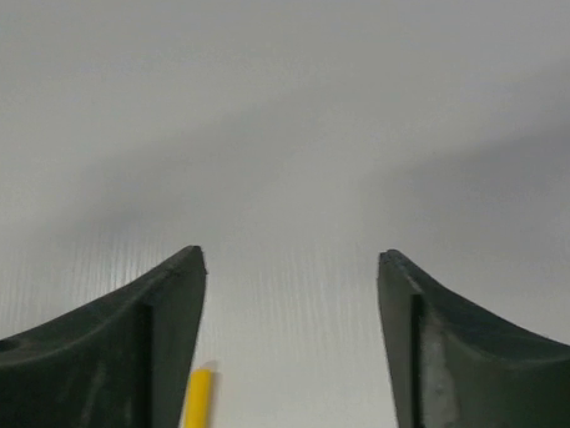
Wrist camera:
Q: Is pixel column 187, row 13 at a shallower depth than pixel column 278, row 129?
Options: Yes | No
A: No
Q: Which has more distance from the camera: pixel column 483, row 348 or pixel column 430, row 82?
Options: pixel column 483, row 348 | pixel column 430, row 82
A: pixel column 430, row 82
Q: Tell me if pixel column 275, row 212 is beyond 31 inches from the camera.
Options: Yes | No
A: No
Q: What's the range from the camera to pixel column 102, row 271?
Options: 13.9 inches | 21.8 inches
A: 13.9 inches
